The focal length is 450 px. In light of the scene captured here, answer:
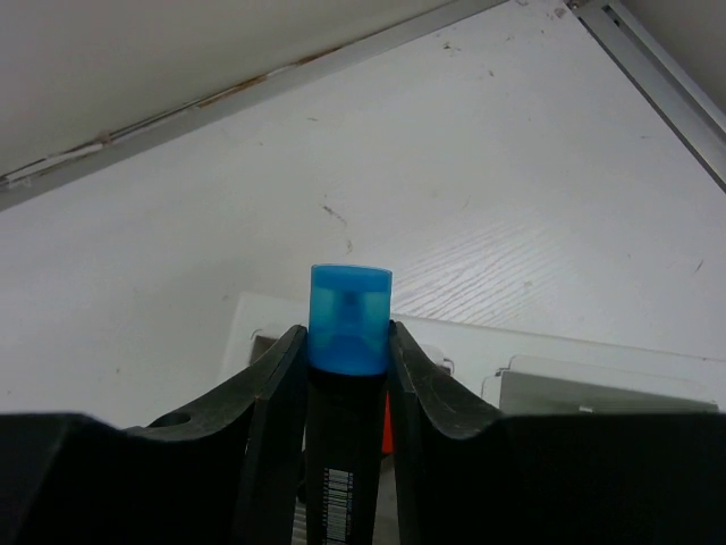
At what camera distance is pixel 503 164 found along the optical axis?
1.097 feet

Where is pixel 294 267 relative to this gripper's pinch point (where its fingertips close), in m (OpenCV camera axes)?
(-0.045, -0.025, 0.169)

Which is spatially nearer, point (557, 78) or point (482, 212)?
point (482, 212)

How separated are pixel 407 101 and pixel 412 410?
325 millimetres

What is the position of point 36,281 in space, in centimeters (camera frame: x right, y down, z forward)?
(-24.3, 0.4, 32.8)

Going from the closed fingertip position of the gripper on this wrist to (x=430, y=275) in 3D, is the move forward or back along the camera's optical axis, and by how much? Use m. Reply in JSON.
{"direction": "forward", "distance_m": 0.161}

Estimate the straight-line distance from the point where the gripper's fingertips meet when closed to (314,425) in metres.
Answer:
0.031

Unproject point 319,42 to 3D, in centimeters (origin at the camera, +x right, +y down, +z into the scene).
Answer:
(-4.0, -20.4, 38.9)

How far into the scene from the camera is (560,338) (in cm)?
16.1

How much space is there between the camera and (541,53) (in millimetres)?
365

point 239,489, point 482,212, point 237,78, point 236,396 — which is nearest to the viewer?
point 239,489

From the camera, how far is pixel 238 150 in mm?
354

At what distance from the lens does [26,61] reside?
30.6cm

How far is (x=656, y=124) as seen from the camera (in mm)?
339

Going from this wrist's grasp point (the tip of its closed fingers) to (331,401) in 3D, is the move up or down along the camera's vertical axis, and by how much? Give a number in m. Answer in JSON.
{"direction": "down", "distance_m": 0.019}

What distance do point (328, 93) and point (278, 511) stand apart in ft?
1.121

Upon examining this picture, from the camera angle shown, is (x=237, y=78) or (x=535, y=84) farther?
(x=237, y=78)

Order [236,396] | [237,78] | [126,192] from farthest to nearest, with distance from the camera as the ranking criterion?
1. [237,78]
2. [126,192]
3. [236,396]

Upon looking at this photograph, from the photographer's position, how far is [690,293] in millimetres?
295

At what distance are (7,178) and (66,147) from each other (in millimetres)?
53

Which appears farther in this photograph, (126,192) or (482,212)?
(126,192)

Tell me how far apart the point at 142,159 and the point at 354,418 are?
0.312 m

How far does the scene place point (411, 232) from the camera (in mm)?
321

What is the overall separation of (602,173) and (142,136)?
366 millimetres

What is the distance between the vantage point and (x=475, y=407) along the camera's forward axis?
80 millimetres

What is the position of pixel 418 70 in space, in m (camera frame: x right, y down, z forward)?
(0.043, -0.168, 0.367)

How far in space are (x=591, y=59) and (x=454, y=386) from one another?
37.2 centimetres
